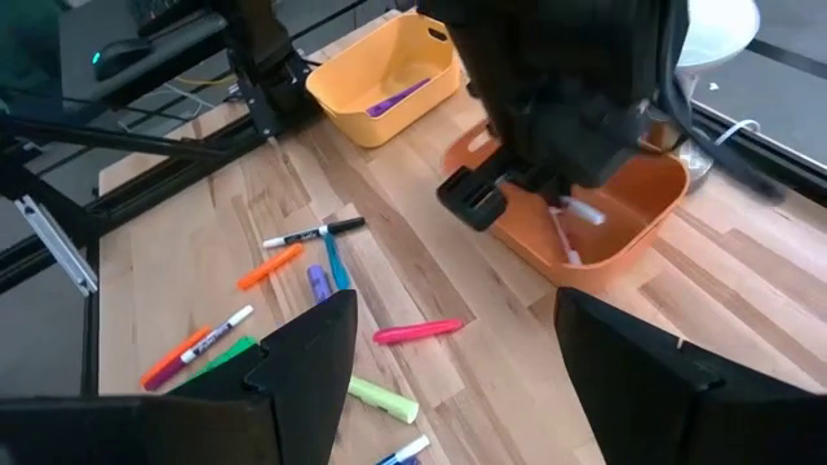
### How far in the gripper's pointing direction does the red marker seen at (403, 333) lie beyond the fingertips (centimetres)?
25.0

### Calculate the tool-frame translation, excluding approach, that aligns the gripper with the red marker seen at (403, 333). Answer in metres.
0.029 to the left; 0.179 down

